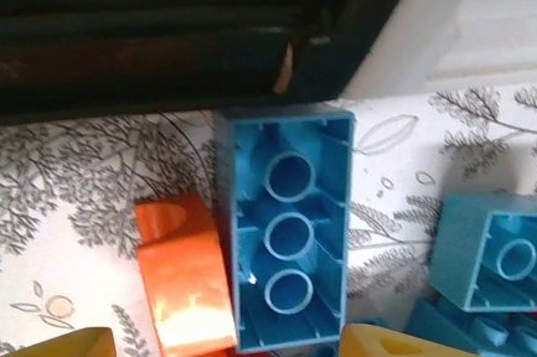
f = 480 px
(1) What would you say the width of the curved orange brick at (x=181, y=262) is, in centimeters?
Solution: 1.9
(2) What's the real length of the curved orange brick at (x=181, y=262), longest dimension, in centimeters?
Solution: 4.1
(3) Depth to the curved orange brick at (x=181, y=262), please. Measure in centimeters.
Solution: 11.1
